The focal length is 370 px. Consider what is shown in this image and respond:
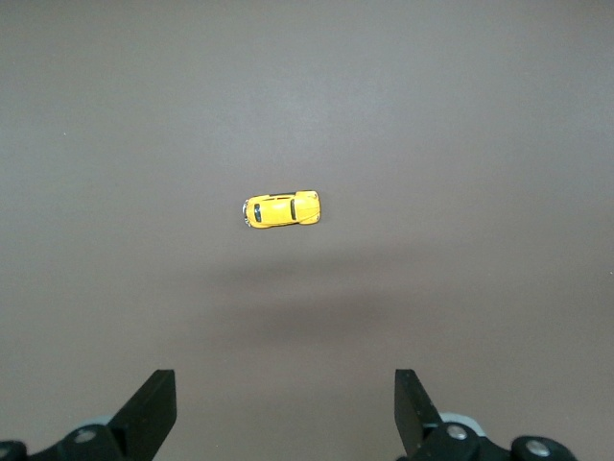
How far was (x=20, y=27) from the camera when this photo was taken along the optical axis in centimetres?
50.7

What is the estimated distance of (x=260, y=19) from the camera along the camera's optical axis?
19.95 inches

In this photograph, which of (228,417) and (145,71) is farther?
(228,417)

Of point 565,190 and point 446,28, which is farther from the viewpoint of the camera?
point 565,190

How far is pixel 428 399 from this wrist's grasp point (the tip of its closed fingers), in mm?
65

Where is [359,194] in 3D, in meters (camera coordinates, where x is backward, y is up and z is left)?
(-0.546, 0.059, -0.072)

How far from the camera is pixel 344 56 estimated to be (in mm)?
515

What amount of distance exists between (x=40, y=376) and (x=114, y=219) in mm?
287

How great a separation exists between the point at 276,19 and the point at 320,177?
0.223m

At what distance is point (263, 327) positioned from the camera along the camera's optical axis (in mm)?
578

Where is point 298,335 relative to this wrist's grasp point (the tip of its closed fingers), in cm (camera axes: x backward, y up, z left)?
(-41.6, -9.5, 0.7)

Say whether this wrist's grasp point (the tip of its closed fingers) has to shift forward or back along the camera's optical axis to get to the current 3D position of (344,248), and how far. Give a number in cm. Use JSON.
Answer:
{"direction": "forward", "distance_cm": 39.5}

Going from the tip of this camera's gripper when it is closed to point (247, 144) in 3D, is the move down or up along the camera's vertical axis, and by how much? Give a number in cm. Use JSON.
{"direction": "up", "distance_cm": 19.2}

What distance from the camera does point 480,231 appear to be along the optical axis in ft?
1.823

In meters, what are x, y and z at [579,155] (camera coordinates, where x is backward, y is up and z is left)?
(-0.539, 0.116, -0.395)

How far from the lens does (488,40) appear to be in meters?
0.513

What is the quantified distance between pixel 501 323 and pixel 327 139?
390 mm

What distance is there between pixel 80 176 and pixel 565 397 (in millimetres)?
830

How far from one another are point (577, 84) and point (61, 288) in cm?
81.5

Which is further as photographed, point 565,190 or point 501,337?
point 501,337

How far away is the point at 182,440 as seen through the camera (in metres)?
0.606

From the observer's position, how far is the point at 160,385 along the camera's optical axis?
0.444 ft

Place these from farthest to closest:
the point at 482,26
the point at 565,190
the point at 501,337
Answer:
the point at 501,337 → the point at 565,190 → the point at 482,26

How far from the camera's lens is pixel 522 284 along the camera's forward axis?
56.9 cm

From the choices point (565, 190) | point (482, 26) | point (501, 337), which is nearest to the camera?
point (482, 26)

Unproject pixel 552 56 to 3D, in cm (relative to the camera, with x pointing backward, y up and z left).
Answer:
(-51.7, 25.0, -34.0)
